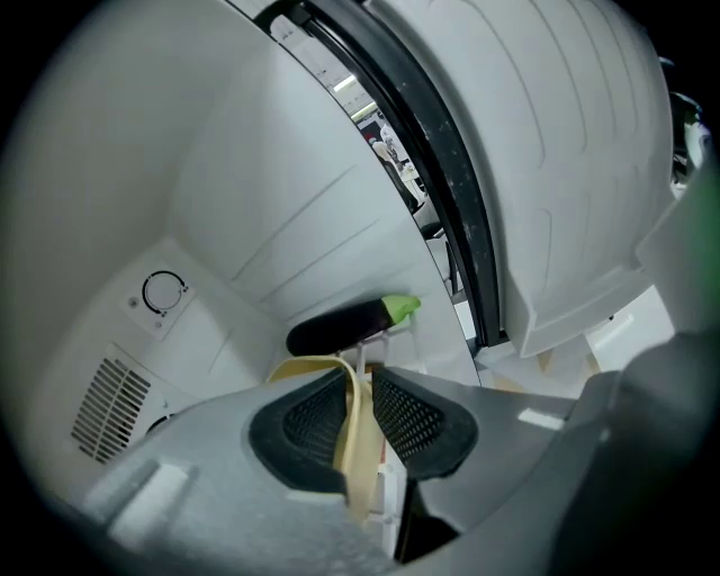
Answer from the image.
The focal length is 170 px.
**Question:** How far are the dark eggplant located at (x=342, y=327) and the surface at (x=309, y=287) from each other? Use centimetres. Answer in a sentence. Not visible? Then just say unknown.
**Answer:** Measured in 3D, the distance from the dark eggplant located at (x=342, y=327) to the surface at (x=309, y=287) is 5.4 cm.

